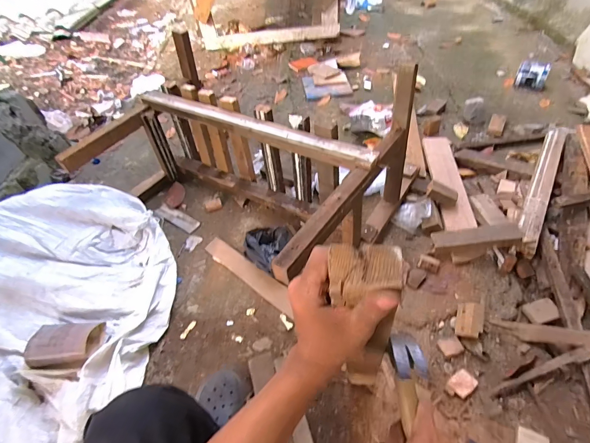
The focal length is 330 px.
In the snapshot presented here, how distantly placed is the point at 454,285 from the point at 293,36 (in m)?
2.08

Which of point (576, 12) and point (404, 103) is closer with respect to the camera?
point (404, 103)

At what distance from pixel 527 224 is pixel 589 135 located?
18.27 inches

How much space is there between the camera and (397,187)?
1130mm

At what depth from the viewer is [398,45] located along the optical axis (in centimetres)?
215.2

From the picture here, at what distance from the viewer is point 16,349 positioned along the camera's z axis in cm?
94.4

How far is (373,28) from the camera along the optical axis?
242.4 cm

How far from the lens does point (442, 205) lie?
3.806 feet

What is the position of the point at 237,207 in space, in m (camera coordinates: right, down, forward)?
(-0.221, -0.053, 1.281)

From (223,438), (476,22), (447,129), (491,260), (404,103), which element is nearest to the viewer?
(223,438)

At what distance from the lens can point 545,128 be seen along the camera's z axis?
1.38 meters

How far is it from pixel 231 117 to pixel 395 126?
0.50 meters

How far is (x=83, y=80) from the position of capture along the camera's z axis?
7.474 feet

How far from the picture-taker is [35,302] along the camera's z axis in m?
0.98

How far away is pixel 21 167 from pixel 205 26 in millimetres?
1511

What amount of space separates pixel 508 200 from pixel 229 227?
38.61 inches

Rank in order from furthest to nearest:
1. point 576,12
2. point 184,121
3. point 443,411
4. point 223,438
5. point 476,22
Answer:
1. point 476,22
2. point 576,12
3. point 184,121
4. point 443,411
5. point 223,438

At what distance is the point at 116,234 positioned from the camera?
1.15 m

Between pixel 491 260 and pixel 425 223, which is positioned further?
pixel 425 223

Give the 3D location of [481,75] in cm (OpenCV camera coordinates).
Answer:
(98.7, -77.1, 176.8)

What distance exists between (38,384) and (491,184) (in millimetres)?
1520

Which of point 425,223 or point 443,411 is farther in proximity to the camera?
point 425,223

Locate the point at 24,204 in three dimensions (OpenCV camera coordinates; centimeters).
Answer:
(-88.1, -5.4, 109.0)
